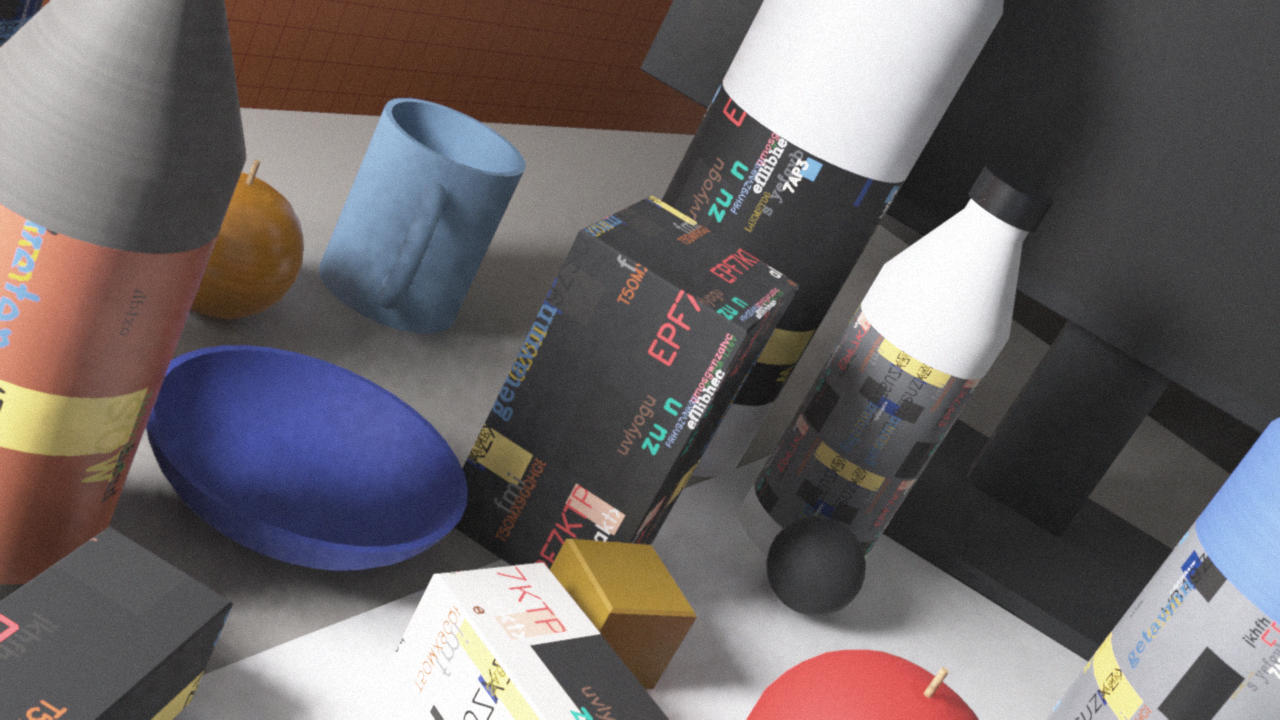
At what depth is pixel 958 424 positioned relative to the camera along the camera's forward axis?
0.832m

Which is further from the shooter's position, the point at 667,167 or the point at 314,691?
the point at 667,167

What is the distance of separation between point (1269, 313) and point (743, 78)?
28.0 cm

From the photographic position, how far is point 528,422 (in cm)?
51.6

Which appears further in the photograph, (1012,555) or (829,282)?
(1012,555)

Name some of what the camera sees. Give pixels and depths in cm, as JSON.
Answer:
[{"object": "mug", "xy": [428, 199], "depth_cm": 60.0}, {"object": "ball", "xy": [816, 566], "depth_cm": 57.5}]

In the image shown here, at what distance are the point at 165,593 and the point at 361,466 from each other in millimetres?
153

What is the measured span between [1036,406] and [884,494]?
170mm

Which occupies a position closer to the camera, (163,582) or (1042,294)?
(163,582)

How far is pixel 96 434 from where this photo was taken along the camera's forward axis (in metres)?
0.382

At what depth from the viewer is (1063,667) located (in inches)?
26.08

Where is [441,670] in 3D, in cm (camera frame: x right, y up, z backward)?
(-6.0, -9.3, -44.5)

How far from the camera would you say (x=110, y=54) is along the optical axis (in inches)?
13.31

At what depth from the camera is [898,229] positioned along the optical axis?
1.146m

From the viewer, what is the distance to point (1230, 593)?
1.353 feet

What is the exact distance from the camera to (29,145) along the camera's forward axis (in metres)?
0.338

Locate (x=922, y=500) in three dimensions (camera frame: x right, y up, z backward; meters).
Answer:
(0.138, -0.069, -0.722)

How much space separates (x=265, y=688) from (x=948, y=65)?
34.7 cm
